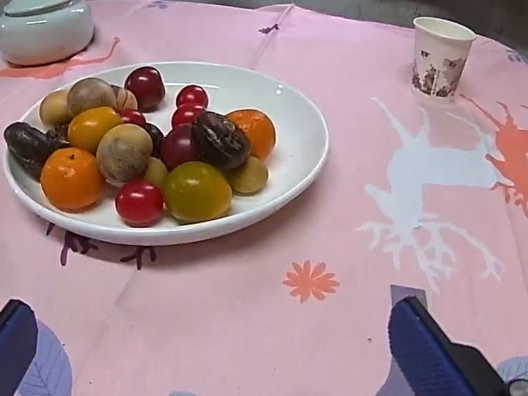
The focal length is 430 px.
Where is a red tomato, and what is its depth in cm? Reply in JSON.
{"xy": [137, 203], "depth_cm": 26.6}
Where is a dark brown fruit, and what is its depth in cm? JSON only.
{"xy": [222, 144], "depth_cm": 26.9}
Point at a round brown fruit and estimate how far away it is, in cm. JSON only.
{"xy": [126, 146], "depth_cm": 26.9}
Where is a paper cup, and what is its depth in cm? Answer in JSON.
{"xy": [442, 43], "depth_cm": 37.8}
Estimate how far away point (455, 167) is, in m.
0.329
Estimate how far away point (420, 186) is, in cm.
31.5
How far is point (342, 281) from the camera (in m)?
0.248
